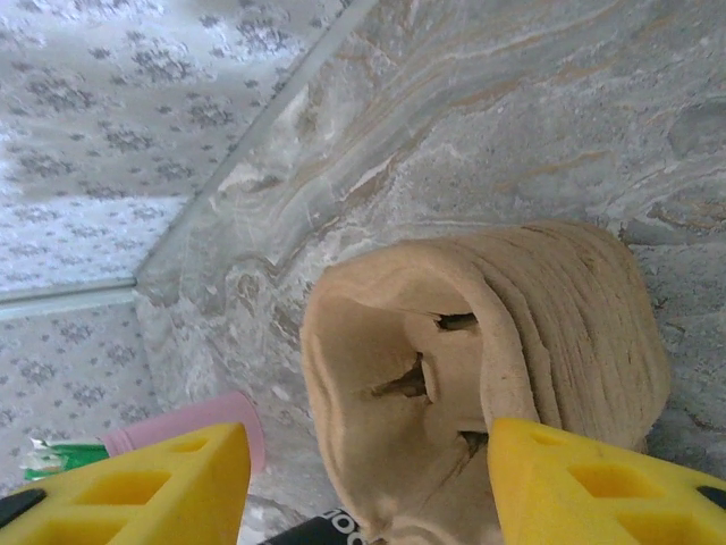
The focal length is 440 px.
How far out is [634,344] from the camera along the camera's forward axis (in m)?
0.158

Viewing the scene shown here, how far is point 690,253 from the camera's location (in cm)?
20.3

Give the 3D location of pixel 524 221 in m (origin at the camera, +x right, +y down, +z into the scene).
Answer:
(0.094, -0.030, 0.259)

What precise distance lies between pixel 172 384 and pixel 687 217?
2.409 feet

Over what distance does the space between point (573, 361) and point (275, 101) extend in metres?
0.394

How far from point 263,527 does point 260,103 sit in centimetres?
50.4

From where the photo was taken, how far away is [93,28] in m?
0.316

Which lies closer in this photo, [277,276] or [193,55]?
[193,55]

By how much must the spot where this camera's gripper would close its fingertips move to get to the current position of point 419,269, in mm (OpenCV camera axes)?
(16, -36, 42)

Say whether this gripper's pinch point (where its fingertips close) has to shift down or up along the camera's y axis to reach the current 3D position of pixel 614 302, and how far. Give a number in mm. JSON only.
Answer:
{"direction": "up", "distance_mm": 25}

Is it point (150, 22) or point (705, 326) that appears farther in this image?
point (150, 22)

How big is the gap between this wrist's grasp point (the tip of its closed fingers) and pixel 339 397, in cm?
9.5

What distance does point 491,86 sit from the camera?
0.867 feet

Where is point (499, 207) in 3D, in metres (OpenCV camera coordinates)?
(0.083, -0.040, 0.270)

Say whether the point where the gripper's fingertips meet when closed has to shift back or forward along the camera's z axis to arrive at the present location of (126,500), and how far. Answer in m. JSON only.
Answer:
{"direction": "back", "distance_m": 0.021}

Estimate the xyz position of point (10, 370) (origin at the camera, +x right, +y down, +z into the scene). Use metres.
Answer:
(-0.585, 0.161, 0.725)

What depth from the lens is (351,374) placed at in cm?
18.8

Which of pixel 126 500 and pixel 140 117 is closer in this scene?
pixel 126 500

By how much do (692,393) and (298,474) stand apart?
0.385 meters

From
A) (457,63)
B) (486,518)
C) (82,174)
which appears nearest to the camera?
(486,518)

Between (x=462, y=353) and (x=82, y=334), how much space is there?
0.842 metres

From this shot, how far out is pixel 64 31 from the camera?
1.021 feet

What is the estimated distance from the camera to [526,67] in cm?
24.8

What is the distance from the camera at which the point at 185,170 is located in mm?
540

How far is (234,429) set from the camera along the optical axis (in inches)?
3.36

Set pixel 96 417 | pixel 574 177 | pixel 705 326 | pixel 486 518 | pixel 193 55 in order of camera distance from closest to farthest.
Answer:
pixel 486 518 < pixel 705 326 < pixel 574 177 < pixel 193 55 < pixel 96 417

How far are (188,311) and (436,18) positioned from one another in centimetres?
51.9
